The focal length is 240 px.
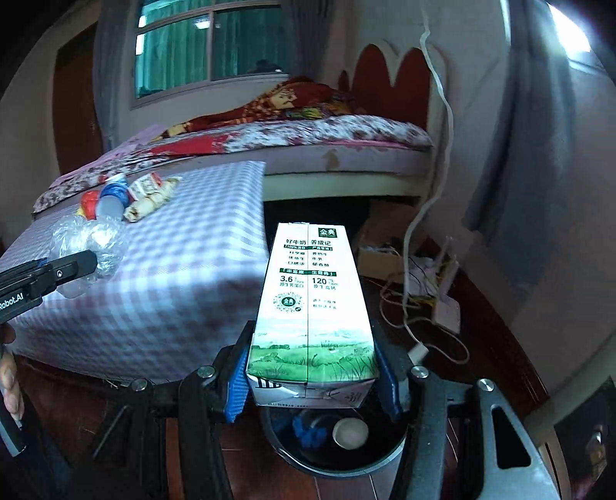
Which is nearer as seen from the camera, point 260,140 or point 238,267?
point 238,267

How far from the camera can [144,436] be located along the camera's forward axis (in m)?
0.040

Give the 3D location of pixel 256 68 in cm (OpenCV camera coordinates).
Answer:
(-50.1, -185.8, 161.9)

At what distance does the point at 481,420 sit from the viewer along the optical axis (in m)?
0.044

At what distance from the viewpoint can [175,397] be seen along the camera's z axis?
61mm

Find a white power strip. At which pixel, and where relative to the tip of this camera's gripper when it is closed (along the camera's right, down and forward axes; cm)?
[447,312], offset (46.0, 12.1, 56.2)

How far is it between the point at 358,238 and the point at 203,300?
83.1 cm

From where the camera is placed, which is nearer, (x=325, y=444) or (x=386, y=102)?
(x=325, y=444)

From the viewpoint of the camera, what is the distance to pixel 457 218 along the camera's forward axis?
2.620 ft

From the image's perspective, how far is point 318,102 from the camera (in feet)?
4.097

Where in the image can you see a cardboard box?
(385, 245)

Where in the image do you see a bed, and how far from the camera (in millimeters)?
[327,134], 727 millimeters

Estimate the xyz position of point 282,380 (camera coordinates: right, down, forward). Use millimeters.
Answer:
(-10, 42, 79)

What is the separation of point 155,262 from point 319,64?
2.239 m

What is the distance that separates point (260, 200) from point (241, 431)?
21.04 inches

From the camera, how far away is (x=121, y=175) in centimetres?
39.1

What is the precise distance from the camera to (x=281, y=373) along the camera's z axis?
0.081 m

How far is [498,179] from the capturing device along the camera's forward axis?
0.435 metres

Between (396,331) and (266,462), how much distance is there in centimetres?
52.7

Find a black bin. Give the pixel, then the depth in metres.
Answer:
(381, 458), 0.229 metres

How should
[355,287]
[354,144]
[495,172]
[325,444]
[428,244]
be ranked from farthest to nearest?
[428,244] > [354,144] > [495,172] > [325,444] > [355,287]
